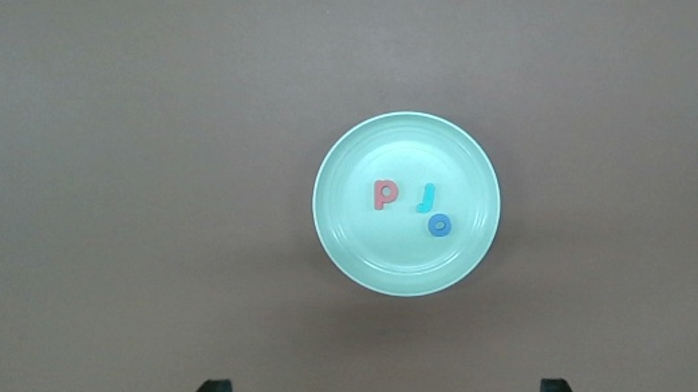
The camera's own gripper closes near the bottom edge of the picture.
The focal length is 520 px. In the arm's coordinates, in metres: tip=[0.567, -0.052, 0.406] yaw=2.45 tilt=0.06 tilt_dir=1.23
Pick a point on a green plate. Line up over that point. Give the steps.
Green plate: at (406, 196)
Going straight down, the gripper lands at: (403, 197)
Offset right in the image ≈ 0.003 m
Offset up in the image ≈ 0.001 m
Image right, in the arm's axes = (cos(yaw), sin(yaw)) = (cos(2.45), sin(2.45)) = (-0.770, 0.638)
Image up, in the arm's axes = (-sin(yaw), cos(yaw)) = (-0.638, -0.770)
Move = offset right * image right + offset up * image up = 0.003 * (-0.770, 0.638) + 0.001 * (-0.638, -0.770) = (-0.003, 0.001) m
New position = tip + move = (0.567, -0.052) + (-0.003, 0.001) = (0.564, -0.051) m
Distance to move = sqrt((-0.003)^2 + 0.001^2) = 0.003 m
Lined up to begin with (within 0.02 m)? 0.003 < 0.02, so yes
